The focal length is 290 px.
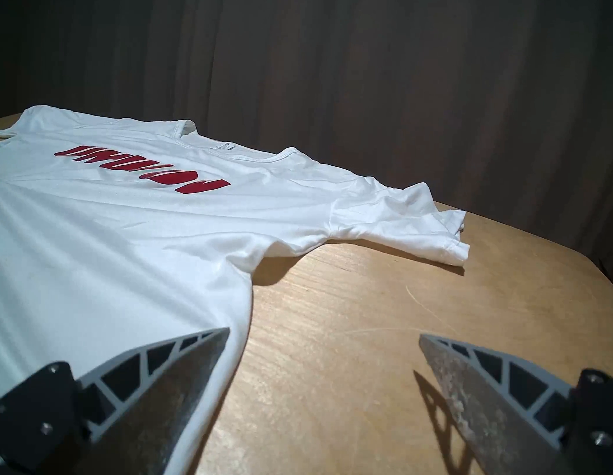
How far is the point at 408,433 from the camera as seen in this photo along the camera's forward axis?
9.6 cm

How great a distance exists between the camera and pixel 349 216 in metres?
0.259

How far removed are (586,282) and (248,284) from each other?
0.362m

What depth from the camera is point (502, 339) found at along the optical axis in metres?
0.155

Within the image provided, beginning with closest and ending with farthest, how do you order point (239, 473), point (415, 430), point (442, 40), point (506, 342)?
point (239, 473) → point (415, 430) → point (506, 342) → point (442, 40)

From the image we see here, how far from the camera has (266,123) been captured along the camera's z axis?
41.89 inches

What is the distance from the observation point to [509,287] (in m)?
0.213

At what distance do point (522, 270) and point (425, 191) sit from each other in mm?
130

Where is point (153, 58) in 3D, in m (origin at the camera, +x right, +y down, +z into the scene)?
(-0.624, -0.730, 1.080)

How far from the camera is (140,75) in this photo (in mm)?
1126

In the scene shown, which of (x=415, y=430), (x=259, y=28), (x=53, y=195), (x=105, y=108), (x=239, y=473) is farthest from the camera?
(x=105, y=108)

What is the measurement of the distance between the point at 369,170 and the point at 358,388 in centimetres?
97.7

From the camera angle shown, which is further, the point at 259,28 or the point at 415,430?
the point at 259,28

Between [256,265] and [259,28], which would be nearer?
[256,265]

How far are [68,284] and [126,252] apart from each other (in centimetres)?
3.8

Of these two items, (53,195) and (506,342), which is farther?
(53,195)

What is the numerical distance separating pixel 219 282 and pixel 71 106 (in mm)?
1792

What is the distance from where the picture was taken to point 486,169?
859 mm

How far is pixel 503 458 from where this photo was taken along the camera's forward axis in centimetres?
5.5

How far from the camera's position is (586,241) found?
2.622 ft

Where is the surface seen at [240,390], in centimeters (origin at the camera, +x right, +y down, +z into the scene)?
(-2.6, 5.8, 10.4)

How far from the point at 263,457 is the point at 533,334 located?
0.610 ft

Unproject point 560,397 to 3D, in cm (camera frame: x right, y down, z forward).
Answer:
(5.8, 3.6, 5.0)
